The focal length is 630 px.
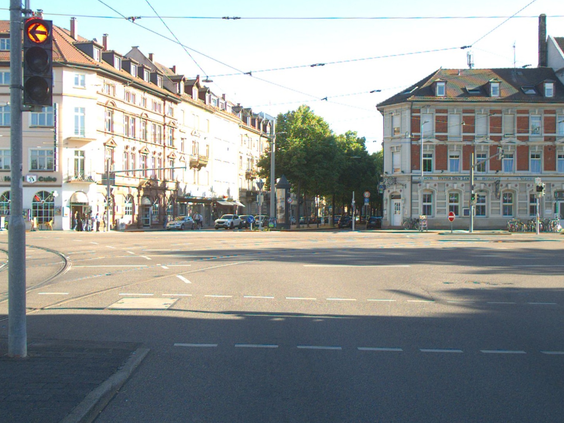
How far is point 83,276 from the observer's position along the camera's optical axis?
44.2ft

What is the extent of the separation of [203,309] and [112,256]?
10.6 metres

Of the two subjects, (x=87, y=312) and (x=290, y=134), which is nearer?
(x=87, y=312)

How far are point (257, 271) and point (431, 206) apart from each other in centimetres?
4571

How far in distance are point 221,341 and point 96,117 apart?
5473 cm

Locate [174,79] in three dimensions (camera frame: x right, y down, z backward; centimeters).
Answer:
(-1318, -1549, -7744)

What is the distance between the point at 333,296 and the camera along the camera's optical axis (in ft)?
36.2

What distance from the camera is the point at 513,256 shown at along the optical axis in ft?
68.2

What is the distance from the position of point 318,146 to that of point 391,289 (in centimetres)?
5628

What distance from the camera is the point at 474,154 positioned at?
5809 centimetres

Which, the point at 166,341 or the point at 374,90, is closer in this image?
the point at 166,341

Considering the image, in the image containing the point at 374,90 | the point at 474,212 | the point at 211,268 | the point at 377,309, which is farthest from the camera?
the point at 474,212

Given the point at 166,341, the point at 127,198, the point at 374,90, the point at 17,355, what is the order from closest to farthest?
the point at 17,355 < the point at 166,341 < the point at 374,90 < the point at 127,198

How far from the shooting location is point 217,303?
390 inches

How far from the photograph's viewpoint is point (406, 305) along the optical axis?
10107 mm

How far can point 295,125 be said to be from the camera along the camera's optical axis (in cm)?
6810

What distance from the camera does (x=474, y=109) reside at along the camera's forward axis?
58122 mm

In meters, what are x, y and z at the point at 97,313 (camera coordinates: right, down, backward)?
(-2.51, 1.32, -8.57)

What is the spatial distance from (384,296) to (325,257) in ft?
26.6

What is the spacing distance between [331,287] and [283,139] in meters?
57.4

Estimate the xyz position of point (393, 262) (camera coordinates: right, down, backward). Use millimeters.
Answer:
(3169, 1382, -17954)

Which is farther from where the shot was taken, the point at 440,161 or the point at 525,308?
the point at 440,161

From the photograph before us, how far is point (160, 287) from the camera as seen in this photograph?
11661 mm
